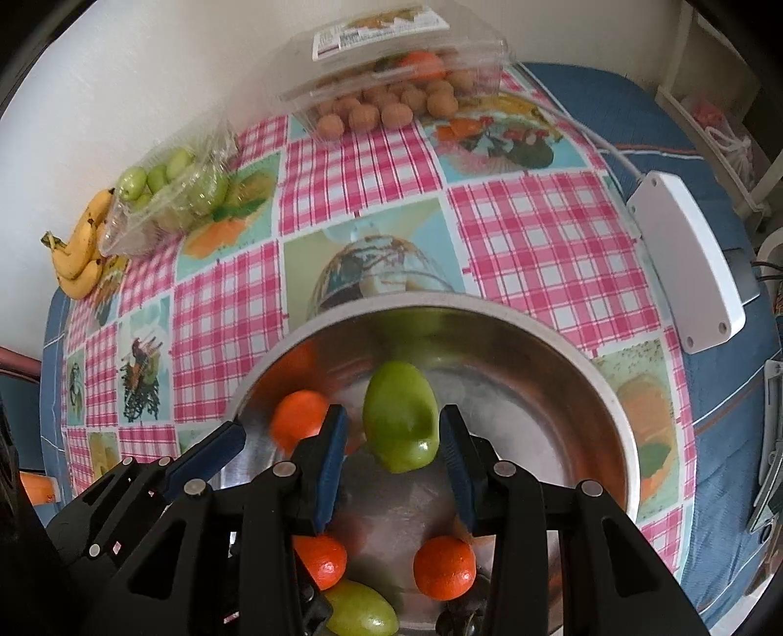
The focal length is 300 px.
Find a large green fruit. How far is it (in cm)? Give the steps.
Position in the image: (401, 407)
Endpoints: (399, 361), (401, 472)
Size in the image = sqrt((401 - 399)**2 + (472 - 361)**2) = 111 px
Real size ~ 5.4 cm
Distance = focal length * real size / size in the image = 300 * 5.4 / 111 = 14.6 cm
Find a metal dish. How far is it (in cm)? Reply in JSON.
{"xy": [523, 389], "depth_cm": 14.5}
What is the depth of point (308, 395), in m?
0.15
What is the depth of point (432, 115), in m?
0.20
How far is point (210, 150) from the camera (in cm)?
18.9
